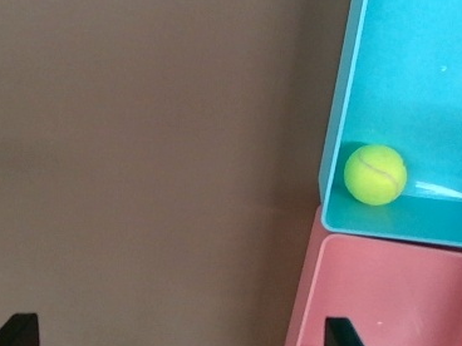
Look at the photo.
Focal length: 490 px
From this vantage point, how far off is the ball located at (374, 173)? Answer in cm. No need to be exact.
51cm
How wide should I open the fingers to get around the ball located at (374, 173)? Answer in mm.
63mm
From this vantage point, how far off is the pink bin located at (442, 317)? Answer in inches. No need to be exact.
24in
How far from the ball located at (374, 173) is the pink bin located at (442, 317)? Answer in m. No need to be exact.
0.25m
